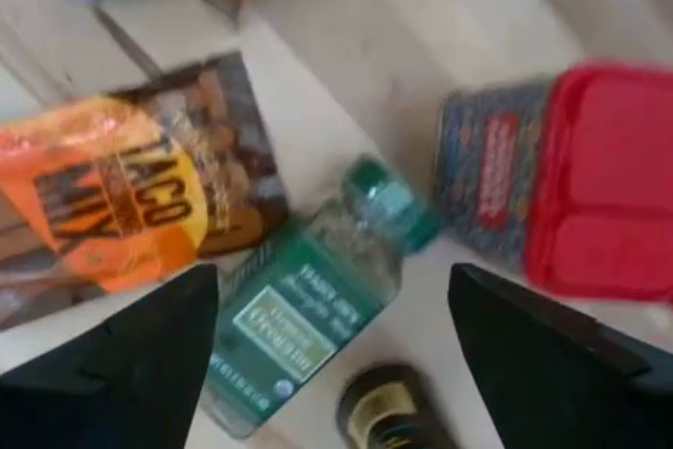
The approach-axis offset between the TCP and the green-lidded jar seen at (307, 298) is 43 mm.
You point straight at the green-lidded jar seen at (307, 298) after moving 7 mm to the left and 31 mm down.
